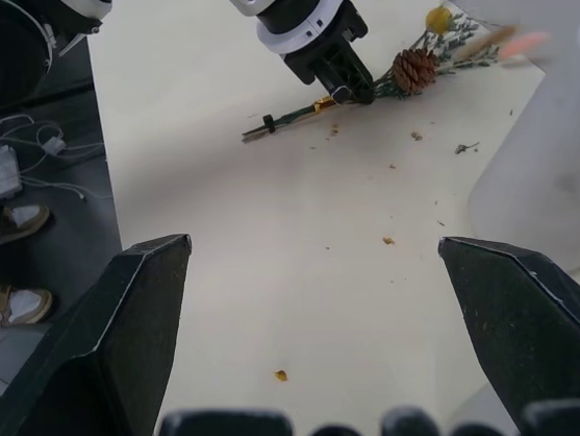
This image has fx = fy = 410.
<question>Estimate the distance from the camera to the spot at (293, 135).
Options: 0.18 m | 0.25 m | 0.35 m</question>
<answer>0.35 m</answer>
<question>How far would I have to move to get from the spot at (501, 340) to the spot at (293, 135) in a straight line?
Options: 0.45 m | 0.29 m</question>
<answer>0.29 m</answer>
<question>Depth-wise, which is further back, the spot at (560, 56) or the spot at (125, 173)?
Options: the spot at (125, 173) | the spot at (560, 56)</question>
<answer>the spot at (125, 173)</answer>
